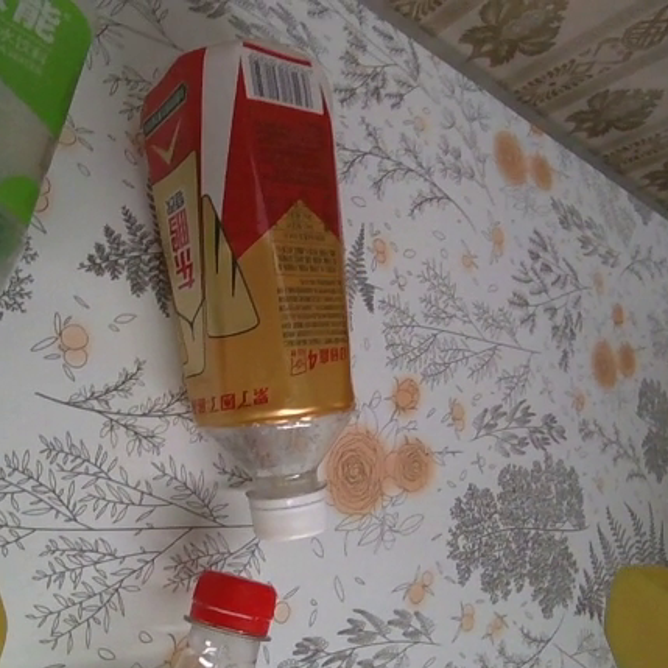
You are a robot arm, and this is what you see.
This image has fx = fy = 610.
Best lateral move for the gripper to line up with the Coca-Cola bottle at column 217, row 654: left.
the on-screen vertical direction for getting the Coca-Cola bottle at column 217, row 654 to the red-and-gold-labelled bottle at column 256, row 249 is up
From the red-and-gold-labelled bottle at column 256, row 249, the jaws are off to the right as seen in the photo.
